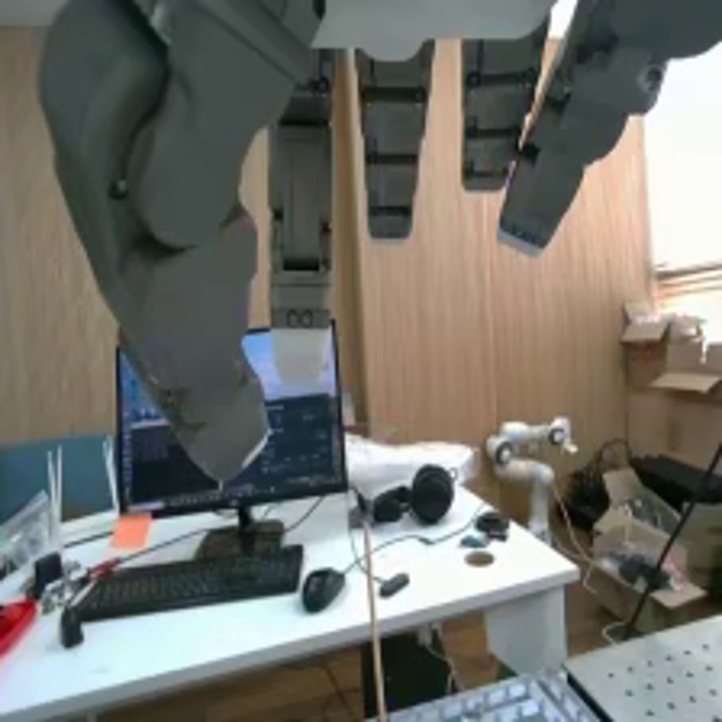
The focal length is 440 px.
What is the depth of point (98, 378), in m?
2.593
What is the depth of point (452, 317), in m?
2.769
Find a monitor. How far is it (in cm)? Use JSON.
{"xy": [301, 456], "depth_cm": 108.0}
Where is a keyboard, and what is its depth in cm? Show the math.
Position in the image: (198, 581)
Opposite edges: (86, 598), (300, 568)
Size in pixels = √((300 - 86)² + (598 - 568)²) = 216 px
Physical size ≈ 43.2 cm
Distance = focal length × physical size / size in pixels = 440 × 43.2 / 216 = 88.0 cm
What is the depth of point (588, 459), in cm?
300.3
